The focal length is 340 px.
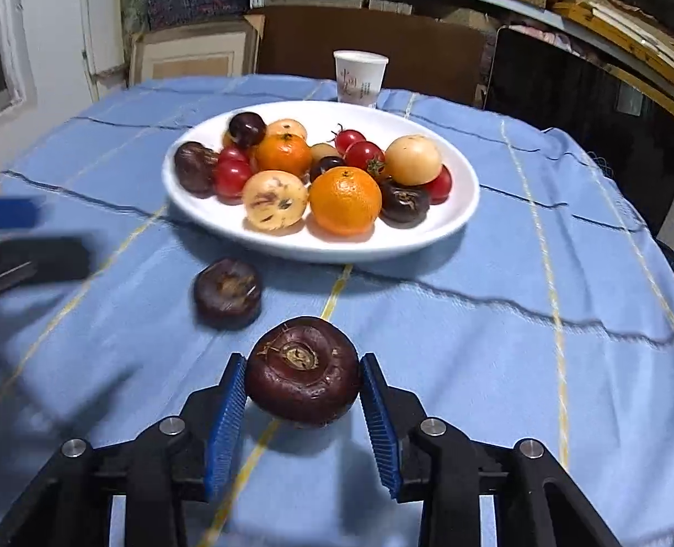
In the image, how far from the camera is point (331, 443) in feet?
0.457

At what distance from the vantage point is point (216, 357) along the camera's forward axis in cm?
16.3

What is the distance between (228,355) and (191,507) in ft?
0.264

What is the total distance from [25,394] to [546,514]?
235 mm

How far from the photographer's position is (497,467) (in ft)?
0.223

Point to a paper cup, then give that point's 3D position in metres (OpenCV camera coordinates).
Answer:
(360, 78), at (0.036, -0.251, 0.386)

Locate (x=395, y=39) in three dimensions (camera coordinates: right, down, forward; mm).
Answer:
(230, -830, 992)

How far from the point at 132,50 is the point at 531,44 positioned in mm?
1637

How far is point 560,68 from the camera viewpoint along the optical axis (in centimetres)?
81.3

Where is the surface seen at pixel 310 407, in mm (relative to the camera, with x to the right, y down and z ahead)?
(-8, 44, 106)

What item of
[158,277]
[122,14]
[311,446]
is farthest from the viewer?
[122,14]

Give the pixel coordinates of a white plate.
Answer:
(463,199)

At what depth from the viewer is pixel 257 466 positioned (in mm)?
127

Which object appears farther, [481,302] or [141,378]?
[481,302]

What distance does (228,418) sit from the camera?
3.42 inches

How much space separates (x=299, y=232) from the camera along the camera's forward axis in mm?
225

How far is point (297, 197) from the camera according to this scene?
207 mm

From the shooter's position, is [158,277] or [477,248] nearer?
[158,277]

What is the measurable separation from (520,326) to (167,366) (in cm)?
21.1
